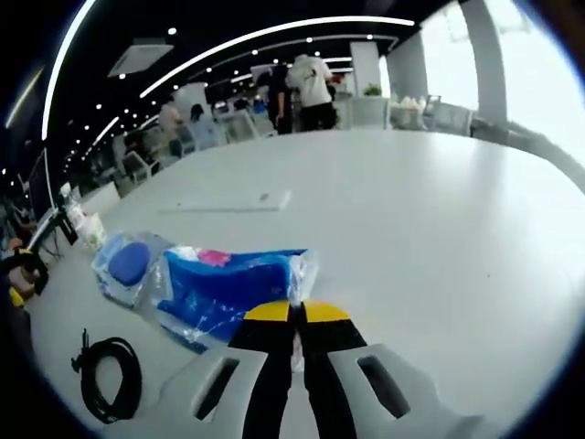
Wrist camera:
The distance between the lens and the point at [195, 233] is 25.6 centimetres.
Judging by eye, the point at [249, 146] is 71.8 centimetres from the camera.
The segment joining the point at [402, 142] and the point at [292, 49] has a length of 555.9 centimetres.
In camera coordinates, the point at [402, 142] has a depth of 50.4 centimetres.
Seen from the camera, the point at [386, 75] lies at a depth of 408.8 centimetres.
The estimated depth of the point at [409, 306] from the camera is 12.1 centimetres.
For the point at [292, 49] versus the point at [418, 101], closer to the camera is the point at [418, 101].
